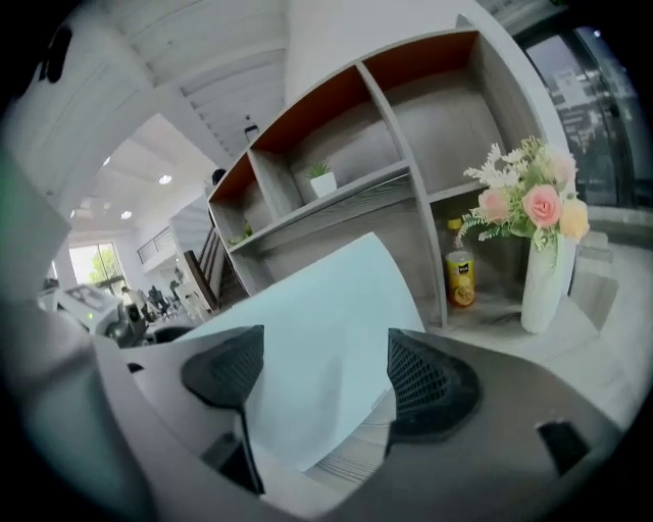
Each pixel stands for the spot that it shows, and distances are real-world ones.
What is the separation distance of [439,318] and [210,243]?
14.948ft

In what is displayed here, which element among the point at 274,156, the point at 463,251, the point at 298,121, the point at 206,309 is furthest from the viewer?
the point at 206,309

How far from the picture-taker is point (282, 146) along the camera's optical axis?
378 millimetres

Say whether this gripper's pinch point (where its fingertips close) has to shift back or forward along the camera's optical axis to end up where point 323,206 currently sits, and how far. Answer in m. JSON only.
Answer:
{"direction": "forward", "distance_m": 0.257}

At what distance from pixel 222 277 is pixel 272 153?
384.6cm

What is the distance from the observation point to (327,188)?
31.7 centimetres

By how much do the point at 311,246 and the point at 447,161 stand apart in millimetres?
443

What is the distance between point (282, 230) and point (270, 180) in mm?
192

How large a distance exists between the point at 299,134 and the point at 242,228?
43.0 centimetres

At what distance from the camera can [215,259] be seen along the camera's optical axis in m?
3.366

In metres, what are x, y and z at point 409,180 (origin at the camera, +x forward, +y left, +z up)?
(0.294, -0.184, 0.164)

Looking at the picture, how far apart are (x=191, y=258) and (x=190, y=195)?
2.196 m

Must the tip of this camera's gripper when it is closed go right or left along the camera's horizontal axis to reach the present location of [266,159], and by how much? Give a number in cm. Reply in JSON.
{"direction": "left", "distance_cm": 15.3}

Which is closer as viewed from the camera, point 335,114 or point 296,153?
point 335,114

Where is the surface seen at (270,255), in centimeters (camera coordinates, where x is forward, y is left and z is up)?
(61.9, 22.9, 0.0)

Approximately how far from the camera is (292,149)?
1.345 feet

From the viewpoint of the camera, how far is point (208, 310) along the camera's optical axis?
2.723 metres

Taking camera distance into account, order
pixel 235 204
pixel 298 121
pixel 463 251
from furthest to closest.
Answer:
pixel 235 204 → pixel 298 121 → pixel 463 251

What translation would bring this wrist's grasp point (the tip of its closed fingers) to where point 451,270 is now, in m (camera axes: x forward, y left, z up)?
(0.175, -0.282, 0.019)

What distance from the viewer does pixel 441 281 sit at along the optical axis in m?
0.241

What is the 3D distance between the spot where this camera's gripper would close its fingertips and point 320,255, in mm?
404

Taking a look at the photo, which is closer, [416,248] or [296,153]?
[416,248]

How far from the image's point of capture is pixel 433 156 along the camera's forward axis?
266 mm

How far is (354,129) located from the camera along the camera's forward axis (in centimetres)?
31.9

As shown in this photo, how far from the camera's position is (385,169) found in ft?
0.724

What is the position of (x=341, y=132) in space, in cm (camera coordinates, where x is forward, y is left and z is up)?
(33.4, -4.0, 32.0)
